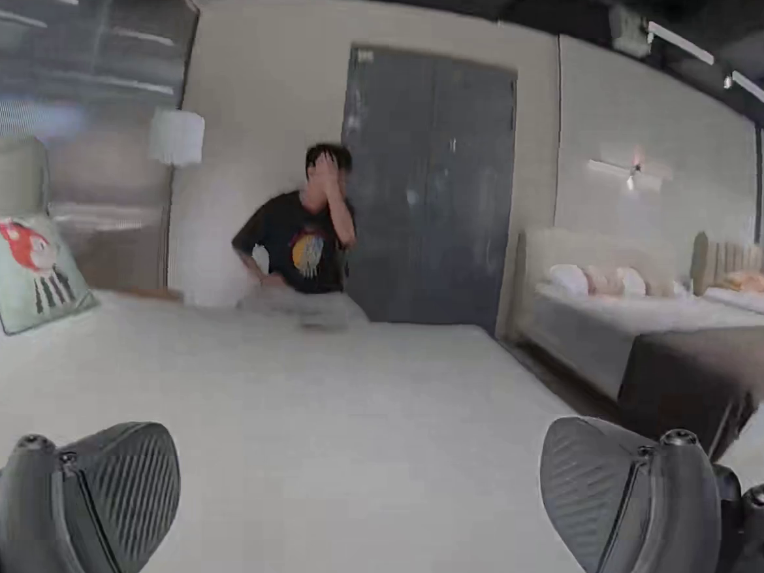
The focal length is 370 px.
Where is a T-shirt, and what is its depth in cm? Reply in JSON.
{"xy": [300, 242], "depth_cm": 166.0}
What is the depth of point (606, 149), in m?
2.945
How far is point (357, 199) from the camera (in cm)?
287.5
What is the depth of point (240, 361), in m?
0.880
